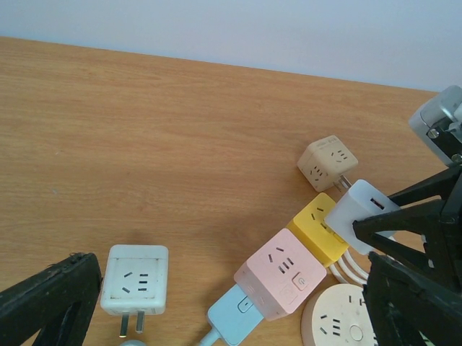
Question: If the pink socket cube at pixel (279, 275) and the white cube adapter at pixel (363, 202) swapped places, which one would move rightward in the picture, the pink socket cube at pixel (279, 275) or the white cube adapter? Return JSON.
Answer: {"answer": "the pink socket cube"}

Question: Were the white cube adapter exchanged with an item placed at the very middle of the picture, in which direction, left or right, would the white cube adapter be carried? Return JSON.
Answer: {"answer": "left"}

